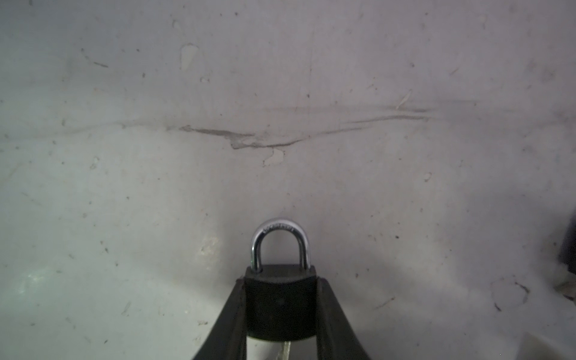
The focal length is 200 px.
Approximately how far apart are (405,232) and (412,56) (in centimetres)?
7.9

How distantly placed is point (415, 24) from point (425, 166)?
0.199 ft

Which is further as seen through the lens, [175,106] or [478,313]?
[478,313]

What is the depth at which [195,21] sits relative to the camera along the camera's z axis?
86 mm

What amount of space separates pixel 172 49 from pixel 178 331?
12.8 centimetres

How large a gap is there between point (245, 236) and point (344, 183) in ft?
0.180

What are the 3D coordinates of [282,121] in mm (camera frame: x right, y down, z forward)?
(0, -24, 94)

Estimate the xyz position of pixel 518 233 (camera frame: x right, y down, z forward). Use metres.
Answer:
(0.126, 0.028, 0.108)

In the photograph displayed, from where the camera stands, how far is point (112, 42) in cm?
8.5

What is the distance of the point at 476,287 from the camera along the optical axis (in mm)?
112

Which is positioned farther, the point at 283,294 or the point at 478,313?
the point at 478,313

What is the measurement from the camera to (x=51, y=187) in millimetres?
92

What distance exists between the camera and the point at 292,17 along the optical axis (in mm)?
88

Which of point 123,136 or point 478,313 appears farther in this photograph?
point 478,313

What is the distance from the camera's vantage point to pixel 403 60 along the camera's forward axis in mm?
93

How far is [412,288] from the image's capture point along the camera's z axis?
0.360 ft

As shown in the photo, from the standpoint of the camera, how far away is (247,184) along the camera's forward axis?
9.7 cm

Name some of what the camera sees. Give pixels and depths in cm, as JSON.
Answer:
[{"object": "small black padlock", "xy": [280, 307], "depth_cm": 8.3}]
